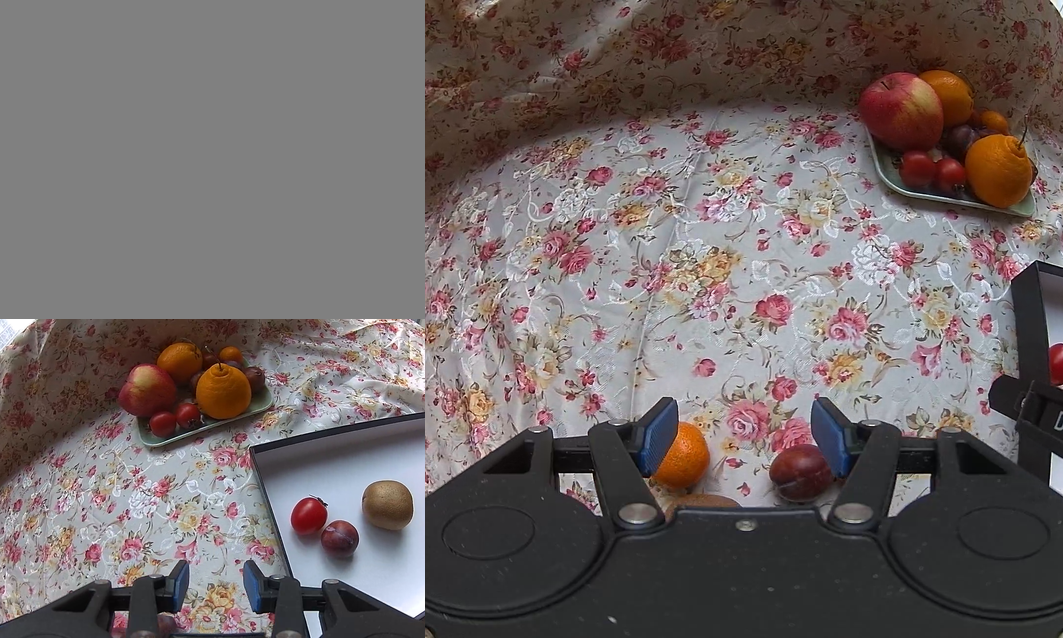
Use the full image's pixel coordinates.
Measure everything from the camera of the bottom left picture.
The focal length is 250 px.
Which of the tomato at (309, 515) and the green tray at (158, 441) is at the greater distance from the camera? green tray
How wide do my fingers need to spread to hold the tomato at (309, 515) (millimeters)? 40
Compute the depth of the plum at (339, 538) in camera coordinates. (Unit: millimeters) 200
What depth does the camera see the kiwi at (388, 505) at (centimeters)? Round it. 19
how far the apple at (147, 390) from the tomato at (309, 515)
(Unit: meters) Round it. 0.23
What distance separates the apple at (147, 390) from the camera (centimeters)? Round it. 27
